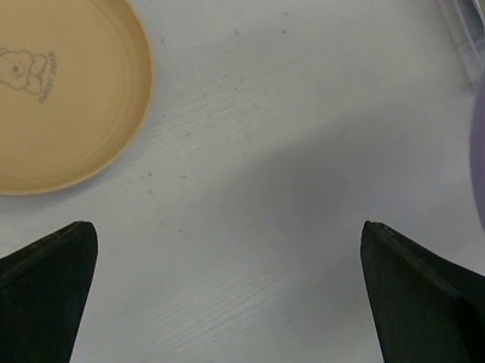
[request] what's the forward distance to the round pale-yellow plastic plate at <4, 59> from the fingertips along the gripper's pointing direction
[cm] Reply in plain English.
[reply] It's 21.9 cm.
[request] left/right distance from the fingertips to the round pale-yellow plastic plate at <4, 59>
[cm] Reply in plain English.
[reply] Just about 18.0 cm to the left.
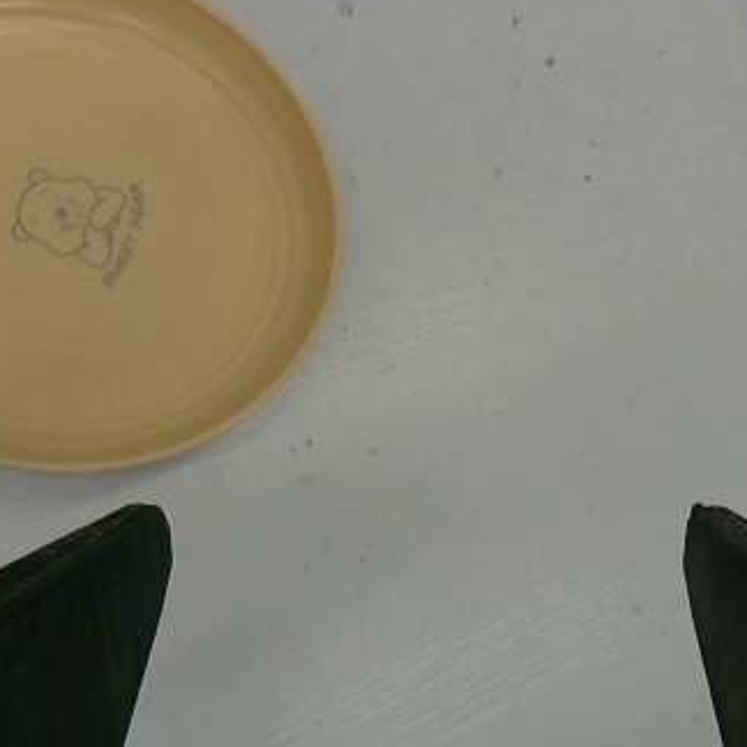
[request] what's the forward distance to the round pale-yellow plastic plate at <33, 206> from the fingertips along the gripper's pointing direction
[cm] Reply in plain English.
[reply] It's 19.8 cm.
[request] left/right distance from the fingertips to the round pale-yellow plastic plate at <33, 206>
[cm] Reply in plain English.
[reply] Just about 15.5 cm to the left.
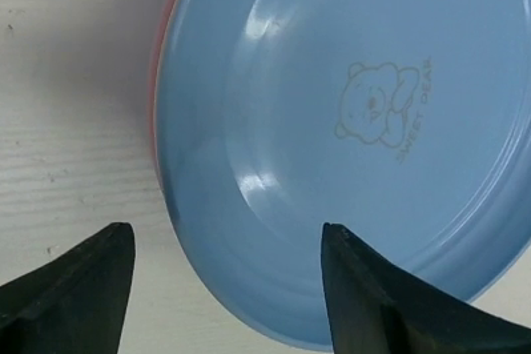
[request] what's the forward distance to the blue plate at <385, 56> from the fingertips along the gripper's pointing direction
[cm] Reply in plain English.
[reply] It's 8.2 cm.
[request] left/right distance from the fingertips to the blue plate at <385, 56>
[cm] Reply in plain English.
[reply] Just about 6.0 cm to the right.
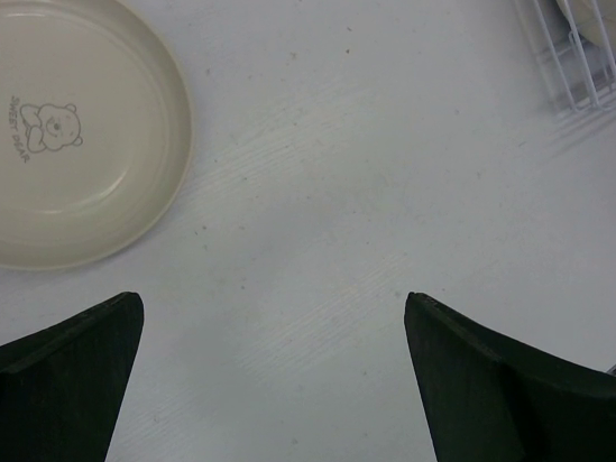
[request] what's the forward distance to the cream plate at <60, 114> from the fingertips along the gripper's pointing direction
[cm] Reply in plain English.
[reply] It's 20.0 cm.
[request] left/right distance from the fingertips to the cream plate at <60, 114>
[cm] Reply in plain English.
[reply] Just about 16.2 cm to the left.
